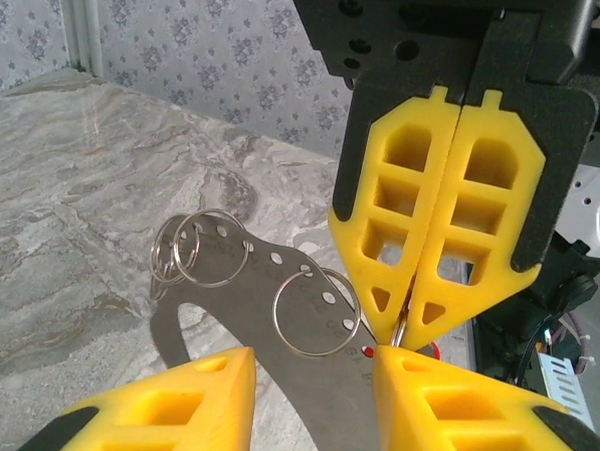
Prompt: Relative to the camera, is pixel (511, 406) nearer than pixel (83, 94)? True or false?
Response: true

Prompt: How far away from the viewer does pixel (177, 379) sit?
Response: Estimated at 75 millimetres.

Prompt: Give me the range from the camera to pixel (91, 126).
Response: I'd estimate 577 millimetres.

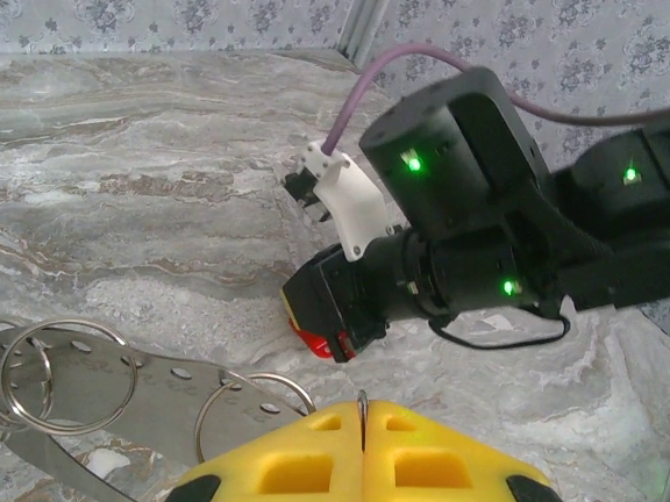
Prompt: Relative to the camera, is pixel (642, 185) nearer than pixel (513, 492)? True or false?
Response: false

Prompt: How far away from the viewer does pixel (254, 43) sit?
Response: Estimated at 705 millimetres.

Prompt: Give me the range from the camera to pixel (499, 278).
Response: I'd estimate 230 millimetres.

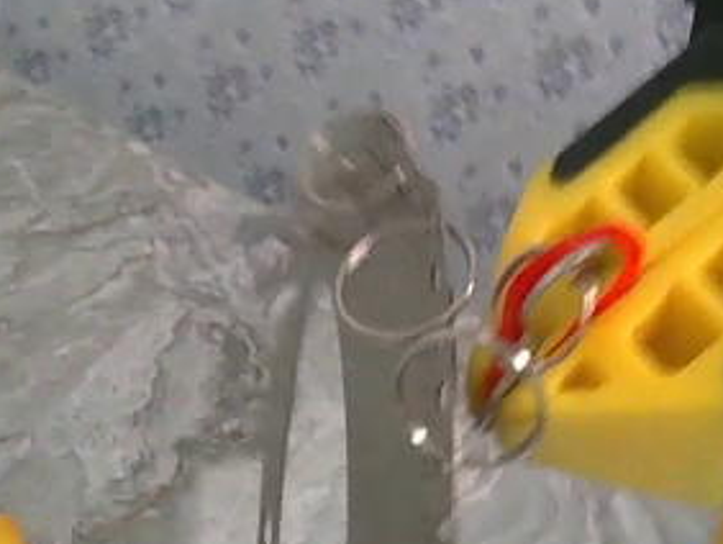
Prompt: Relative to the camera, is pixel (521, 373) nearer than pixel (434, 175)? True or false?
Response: true

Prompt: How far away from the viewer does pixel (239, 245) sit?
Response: Estimated at 671 millimetres.

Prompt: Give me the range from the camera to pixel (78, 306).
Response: I'd estimate 563 millimetres.

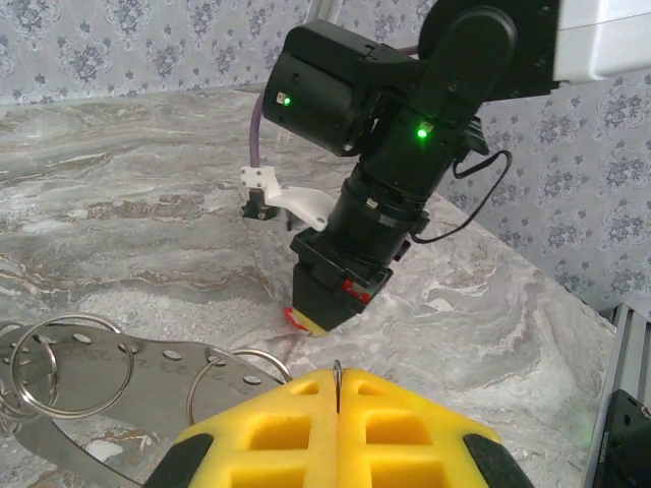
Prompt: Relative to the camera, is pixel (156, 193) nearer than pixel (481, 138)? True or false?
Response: false

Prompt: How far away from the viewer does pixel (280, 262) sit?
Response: Estimated at 437 millimetres.

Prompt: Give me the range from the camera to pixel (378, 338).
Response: I'd estimate 409 millimetres.

